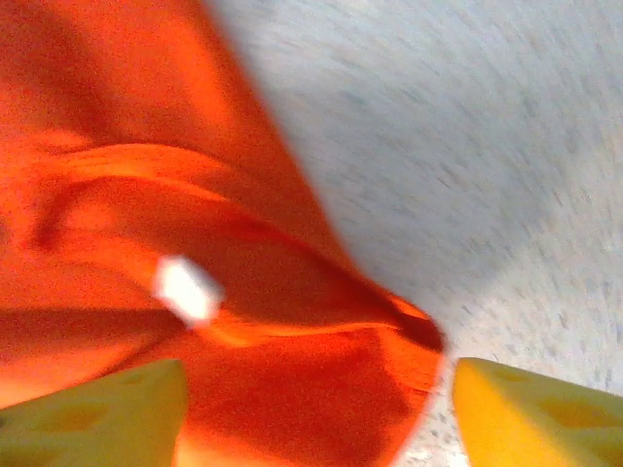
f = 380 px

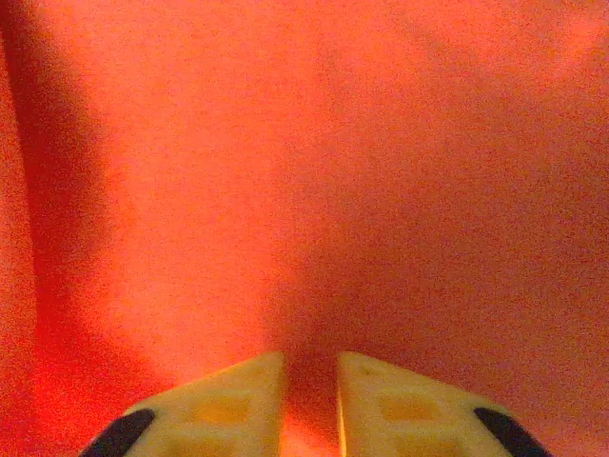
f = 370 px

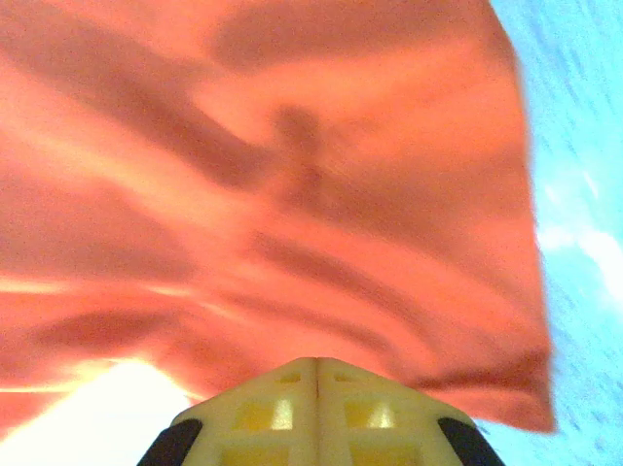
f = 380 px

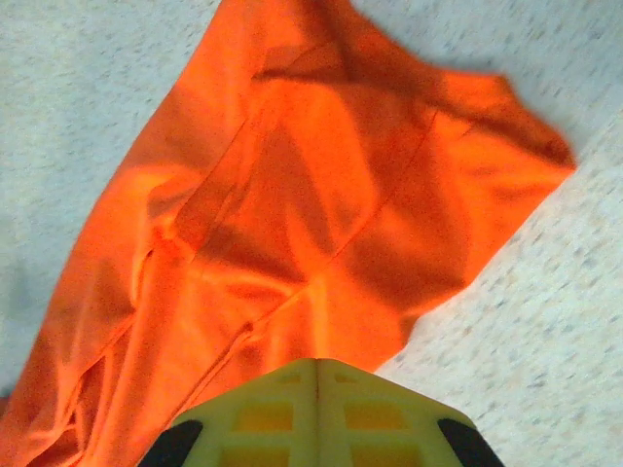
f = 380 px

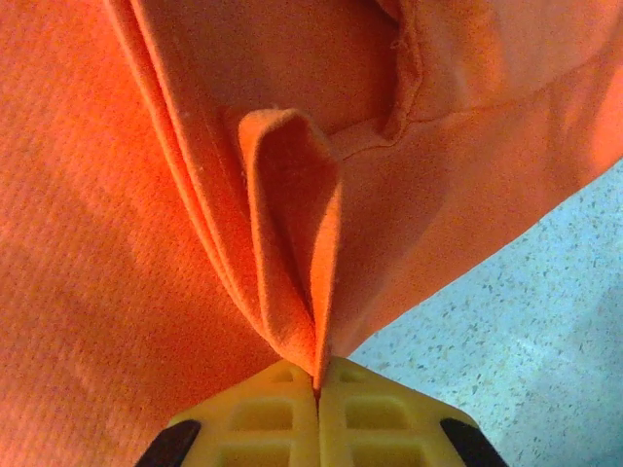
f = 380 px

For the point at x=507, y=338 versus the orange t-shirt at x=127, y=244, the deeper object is the point at x=507, y=338.
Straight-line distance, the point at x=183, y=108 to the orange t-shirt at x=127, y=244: 3.7 centimetres.
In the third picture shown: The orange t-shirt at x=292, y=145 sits 13.3 centimetres from the camera.
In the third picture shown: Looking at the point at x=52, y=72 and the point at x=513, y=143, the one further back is the point at x=52, y=72.
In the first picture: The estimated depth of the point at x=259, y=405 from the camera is 13.6 centimetres.
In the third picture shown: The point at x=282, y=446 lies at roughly 5.8 centimetres from the camera.
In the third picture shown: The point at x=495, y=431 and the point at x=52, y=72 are 22.3 centimetres apart.
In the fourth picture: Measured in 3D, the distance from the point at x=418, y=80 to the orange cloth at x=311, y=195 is 9.2 centimetres.
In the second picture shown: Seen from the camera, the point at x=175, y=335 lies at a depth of 10.9 centimetres.
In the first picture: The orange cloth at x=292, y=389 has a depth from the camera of 13.9 centimetres.
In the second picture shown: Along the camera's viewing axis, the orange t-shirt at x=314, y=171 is 10.4 centimetres out.
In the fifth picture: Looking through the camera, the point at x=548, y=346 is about 22.6 centimetres away.
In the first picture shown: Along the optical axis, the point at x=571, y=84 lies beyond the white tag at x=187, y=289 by 3.0 centimetres.
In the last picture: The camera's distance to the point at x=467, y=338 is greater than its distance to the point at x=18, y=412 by 9.6 centimetres.
